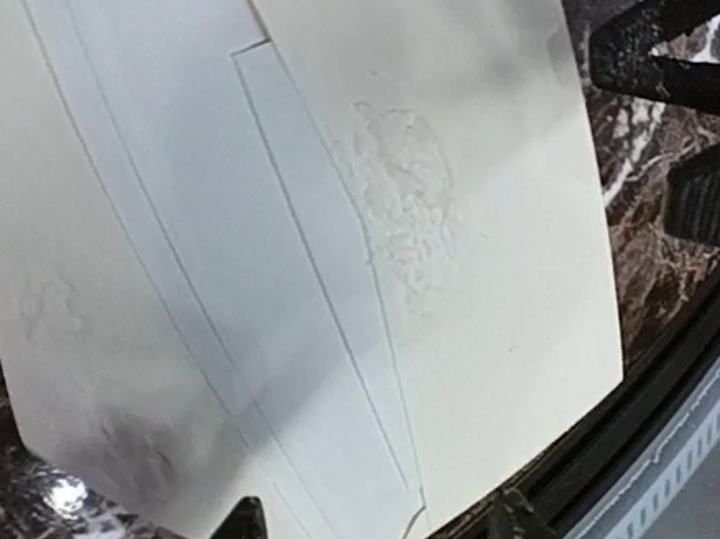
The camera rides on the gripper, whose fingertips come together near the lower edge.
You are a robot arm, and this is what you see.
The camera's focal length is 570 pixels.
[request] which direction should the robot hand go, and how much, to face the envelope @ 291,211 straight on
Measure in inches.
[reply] left by 0.8 in, then up by 1.5 in
